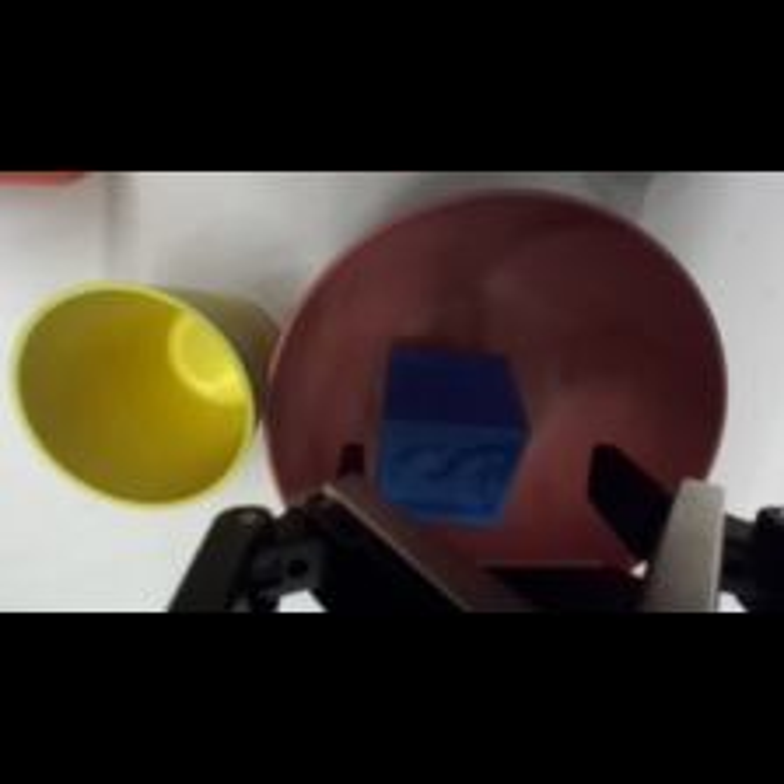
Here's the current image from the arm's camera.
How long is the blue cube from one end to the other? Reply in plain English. Approximately 72 millimeters.
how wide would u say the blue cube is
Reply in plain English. 51 millimeters
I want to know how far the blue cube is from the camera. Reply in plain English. Estimated at 151 millimeters.
